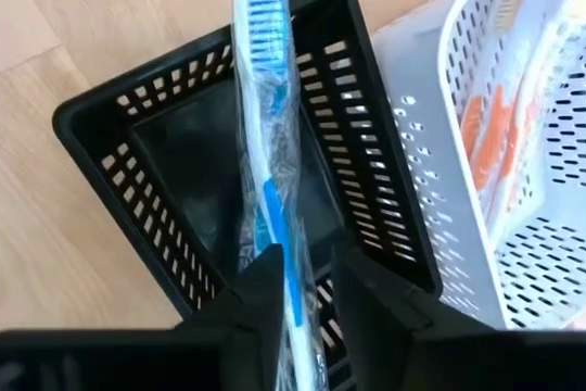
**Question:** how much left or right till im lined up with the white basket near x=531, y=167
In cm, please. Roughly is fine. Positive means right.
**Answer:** 17

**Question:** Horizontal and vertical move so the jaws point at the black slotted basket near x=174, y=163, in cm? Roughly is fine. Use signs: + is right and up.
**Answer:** [-6, 1]

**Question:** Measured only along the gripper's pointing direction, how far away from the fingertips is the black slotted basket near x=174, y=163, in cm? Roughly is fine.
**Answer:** 7

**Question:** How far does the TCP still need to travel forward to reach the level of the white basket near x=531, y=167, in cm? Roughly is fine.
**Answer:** 14

